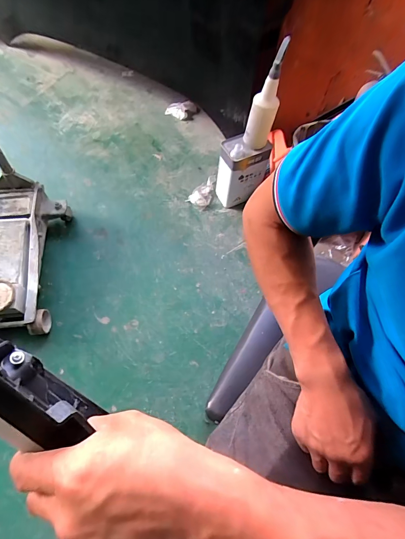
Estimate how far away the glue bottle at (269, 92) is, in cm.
97.3
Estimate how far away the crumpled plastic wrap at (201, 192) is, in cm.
134.4
